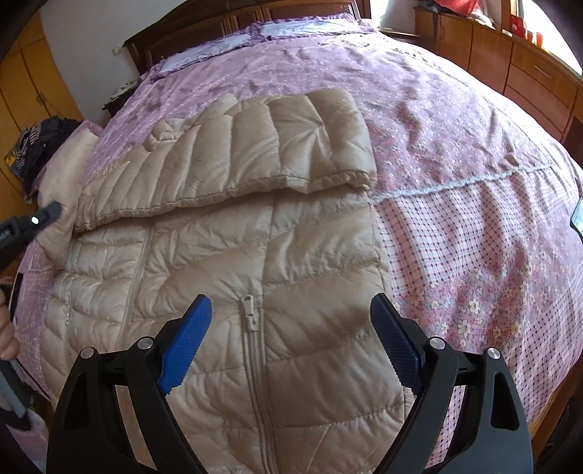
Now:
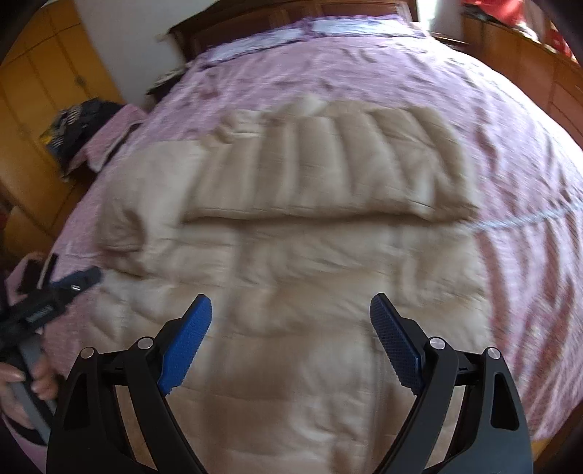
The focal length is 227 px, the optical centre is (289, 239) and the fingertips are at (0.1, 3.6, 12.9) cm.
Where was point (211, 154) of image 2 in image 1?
[133, 163]
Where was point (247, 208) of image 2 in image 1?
[150, 205]
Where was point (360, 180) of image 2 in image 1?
[241, 166]
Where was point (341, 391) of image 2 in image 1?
[214, 369]
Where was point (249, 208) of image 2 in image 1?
[150, 206]
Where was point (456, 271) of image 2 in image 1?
[341, 242]
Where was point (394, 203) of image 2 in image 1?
[270, 181]
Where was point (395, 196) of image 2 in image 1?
[271, 175]
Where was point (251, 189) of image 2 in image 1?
[154, 189]
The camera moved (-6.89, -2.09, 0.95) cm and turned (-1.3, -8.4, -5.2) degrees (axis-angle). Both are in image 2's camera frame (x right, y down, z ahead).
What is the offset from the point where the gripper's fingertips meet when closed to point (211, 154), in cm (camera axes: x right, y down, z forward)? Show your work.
Match in image 1: (133, 163)
Lens distortion: too large to triangulate
Estimated depth ≈ 26.7 cm
Right of the camera ≈ -10.2 cm
Down from the camera ≈ -11.1 cm
Offset = (right, down, depth) - fingertips = (-10.2, -11.1, 26.7) - (0.1, 3.6, 12.9) = (-10.3, -14.7, 13.8) cm
If I closed now, would that point be between the fingertips? no
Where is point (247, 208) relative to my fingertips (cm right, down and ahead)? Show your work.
Match in image 1: (150, 205)
Lens distortion: too large to triangulate
Estimated depth ≈ 20.4 cm
Right of the camera ≈ -3.9 cm
Down from the camera ≈ -2.9 cm
Offset = (right, down, depth) - fingertips = (-3.9, -2.9, 20.4) - (0.1, 3.6, 12.9) = (-4.0, -6.5, 7.5) cm
If I closed now, would that point be between the fingertips? no
